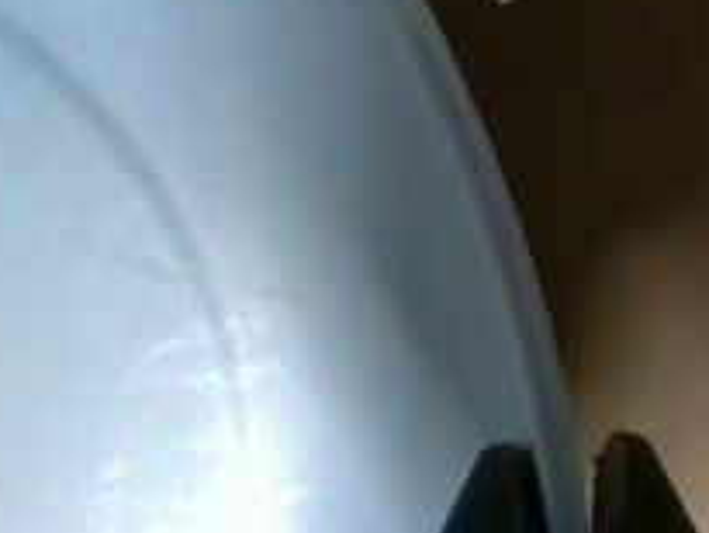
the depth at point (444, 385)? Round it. 12 centimetres
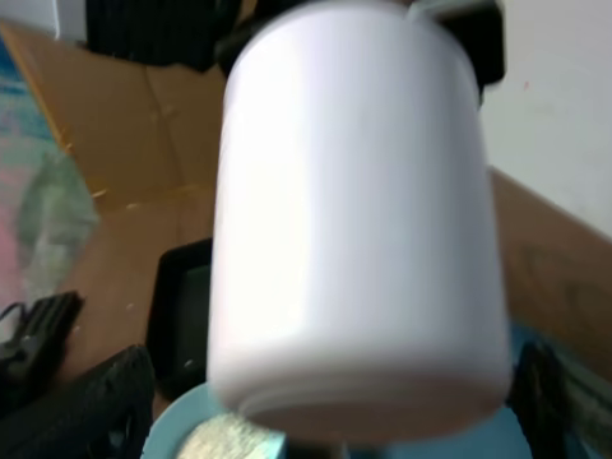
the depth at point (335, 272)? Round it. 7 centimetres
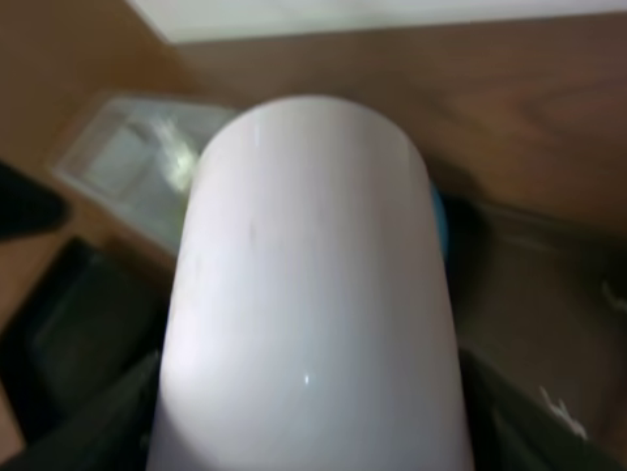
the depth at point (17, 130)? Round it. 78 centimetres
